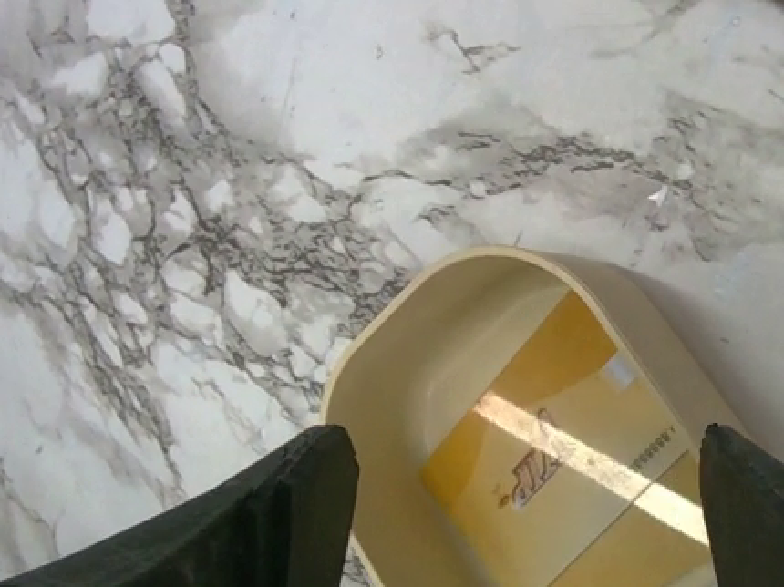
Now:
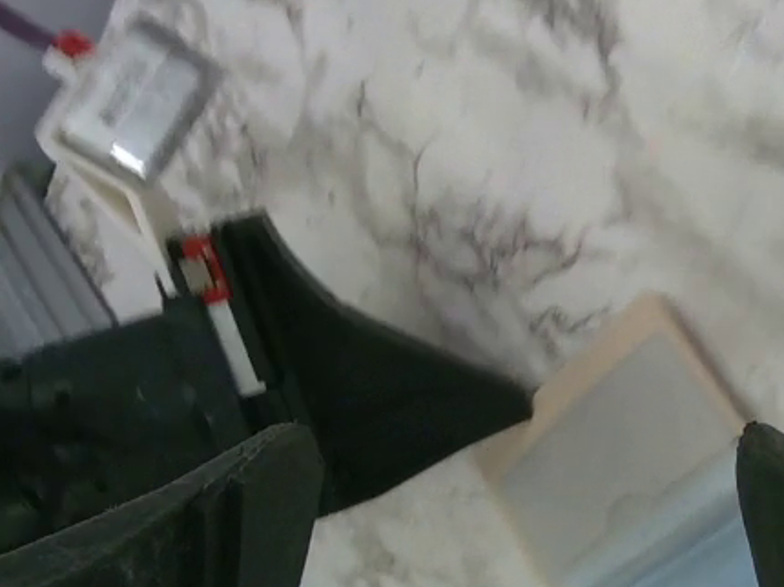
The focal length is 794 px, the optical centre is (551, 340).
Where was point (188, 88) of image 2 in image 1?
moved
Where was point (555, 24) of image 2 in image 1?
[127, 421]
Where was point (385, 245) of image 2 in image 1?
out of view
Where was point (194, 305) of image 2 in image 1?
moved
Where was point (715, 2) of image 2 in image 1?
[229, 415]
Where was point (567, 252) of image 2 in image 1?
out of view
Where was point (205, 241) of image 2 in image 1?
moved
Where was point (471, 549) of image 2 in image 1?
out of view
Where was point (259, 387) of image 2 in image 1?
out of view
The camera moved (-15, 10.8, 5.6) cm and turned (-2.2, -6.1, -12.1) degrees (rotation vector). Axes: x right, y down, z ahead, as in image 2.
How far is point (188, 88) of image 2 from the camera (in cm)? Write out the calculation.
Same point in image 1: it moved, so can't triangulate
Estimated depth ≈ 22.0 cm
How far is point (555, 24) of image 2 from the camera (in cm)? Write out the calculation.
Same point in image 1: (127, 421)
Lens distortion: small
Without the rotation = (127, 421) rotated by (2.2, 6.1, 12.1) degrees = (226, 310)
Shift in x = 226 − 555 = -329 px
Pixels from centre = 226 − 551 = -325 px
Depth = (focal length × move right − pixels from centre × move ahead) ÷ shift = (794 × (-15) − (-325) × 5.6) ÷ (-329) = (-11910 − (-1820)) ÷ (-329) = -10090 ÷ (-329) = 30.7 cm
